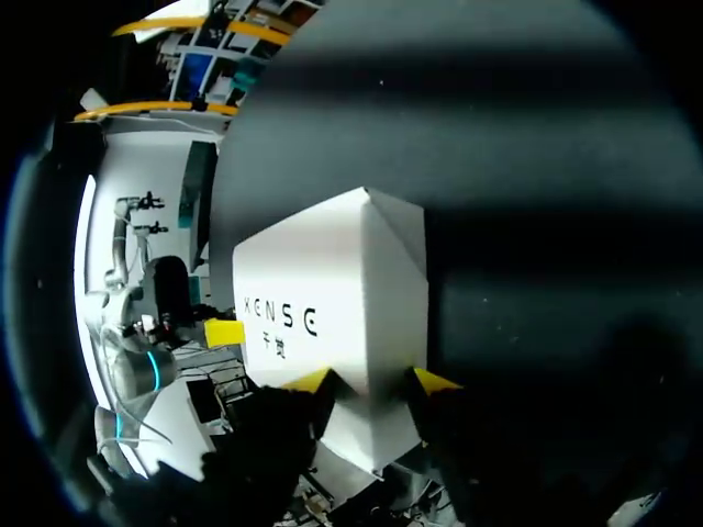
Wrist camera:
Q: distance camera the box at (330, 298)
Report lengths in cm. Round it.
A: ~11 cm
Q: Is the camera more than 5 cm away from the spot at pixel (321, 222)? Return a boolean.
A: true
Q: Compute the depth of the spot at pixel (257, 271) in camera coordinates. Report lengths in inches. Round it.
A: ~7 in
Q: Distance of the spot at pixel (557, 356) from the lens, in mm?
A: ~70 mm
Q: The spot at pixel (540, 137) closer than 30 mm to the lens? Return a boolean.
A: false
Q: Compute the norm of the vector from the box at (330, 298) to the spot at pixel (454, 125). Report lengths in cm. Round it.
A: ~11 cm
